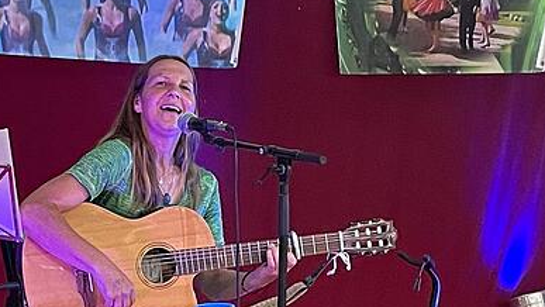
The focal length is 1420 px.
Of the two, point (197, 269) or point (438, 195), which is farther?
point (438, 195)

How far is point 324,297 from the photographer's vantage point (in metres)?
6.49

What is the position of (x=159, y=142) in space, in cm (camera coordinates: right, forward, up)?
(-33, 420, 3)

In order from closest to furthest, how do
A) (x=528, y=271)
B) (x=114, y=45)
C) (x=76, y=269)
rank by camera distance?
(x=76, y=269) < (x=114, y=45) < (x=528, y=271)

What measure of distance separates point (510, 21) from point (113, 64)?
1.95 meters

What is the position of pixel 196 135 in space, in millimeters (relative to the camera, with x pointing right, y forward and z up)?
(-237, 4424, 55)

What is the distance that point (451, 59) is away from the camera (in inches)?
257

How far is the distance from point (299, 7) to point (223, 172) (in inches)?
31.5

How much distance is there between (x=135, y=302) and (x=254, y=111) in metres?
2.34

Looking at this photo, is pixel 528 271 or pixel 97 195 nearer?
pixel 97 195

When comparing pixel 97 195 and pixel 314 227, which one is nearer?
pixel 97 195

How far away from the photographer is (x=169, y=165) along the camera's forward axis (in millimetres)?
4240

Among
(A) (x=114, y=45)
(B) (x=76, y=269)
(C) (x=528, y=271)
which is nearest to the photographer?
(B) (x=76, y=269)

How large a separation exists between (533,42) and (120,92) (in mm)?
2045

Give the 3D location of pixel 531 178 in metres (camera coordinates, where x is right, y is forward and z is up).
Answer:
(1.25, 6.92, -0.12)

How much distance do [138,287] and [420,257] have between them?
2.83 metres

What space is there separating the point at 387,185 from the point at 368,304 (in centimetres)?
56

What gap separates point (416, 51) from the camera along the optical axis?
254 inches

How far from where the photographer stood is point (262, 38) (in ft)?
20.4

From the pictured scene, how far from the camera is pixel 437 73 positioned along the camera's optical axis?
21.4 ft

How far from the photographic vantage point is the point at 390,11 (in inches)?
251

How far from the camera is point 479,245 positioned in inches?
268

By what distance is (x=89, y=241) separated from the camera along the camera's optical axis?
4023 millimetres
